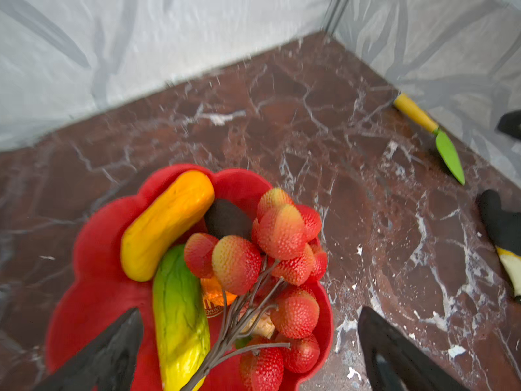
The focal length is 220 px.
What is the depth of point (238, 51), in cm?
46.9
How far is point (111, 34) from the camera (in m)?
0.305
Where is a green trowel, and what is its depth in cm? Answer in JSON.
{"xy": [404, 103], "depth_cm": 47.2}
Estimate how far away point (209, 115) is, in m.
0.374
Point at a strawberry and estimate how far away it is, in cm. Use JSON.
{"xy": [237, 262], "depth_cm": 16.0}
